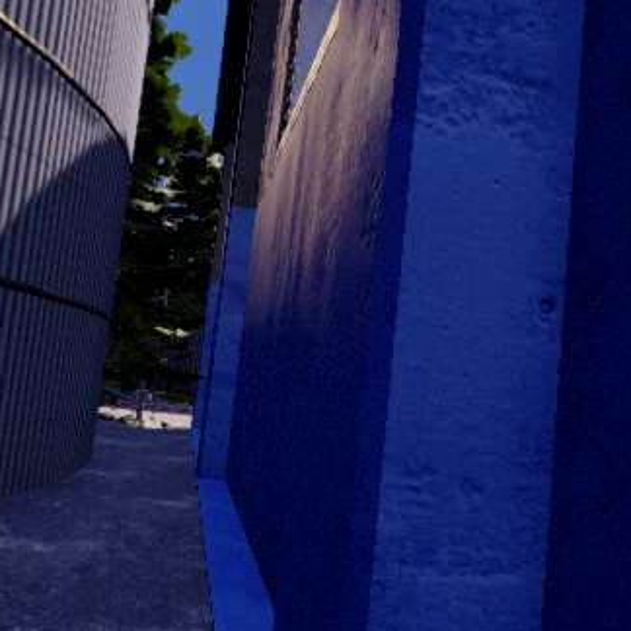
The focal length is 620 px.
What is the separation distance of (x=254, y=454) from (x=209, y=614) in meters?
2.67

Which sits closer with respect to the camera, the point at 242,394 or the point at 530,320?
the point at 530,320

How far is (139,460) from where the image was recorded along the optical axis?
12.7 metres

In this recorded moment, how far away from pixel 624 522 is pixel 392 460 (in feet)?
1.67

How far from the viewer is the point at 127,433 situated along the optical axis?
689 inches

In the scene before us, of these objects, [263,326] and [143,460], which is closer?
[263,326]

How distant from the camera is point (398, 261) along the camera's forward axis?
5.19 feet

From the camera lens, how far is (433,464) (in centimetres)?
155

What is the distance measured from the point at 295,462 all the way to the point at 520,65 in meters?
1.51

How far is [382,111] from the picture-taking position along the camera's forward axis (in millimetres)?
1743

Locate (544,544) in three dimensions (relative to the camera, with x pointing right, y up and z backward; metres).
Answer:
(0.57, -0.58, -1.59)

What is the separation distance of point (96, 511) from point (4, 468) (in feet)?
4.52

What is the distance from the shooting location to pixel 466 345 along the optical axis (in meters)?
1.59

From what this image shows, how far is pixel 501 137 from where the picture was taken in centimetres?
166

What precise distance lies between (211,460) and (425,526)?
10.1 metres

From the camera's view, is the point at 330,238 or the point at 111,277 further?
the point at 111,277

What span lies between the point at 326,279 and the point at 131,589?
4304 millimetres

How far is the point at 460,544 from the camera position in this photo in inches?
60.7

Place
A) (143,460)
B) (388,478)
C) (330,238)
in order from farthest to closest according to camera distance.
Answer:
1. (143,460)
2. (330,238)
3. (388,478)

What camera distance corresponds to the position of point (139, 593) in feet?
17.2

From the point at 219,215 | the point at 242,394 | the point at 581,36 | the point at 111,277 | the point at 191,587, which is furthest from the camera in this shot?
the point at 219,215

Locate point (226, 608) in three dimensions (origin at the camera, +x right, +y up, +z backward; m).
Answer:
(-0.73, -2.39, -5.00)

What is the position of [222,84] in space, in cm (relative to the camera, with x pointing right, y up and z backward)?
(-265, 650, -1765)
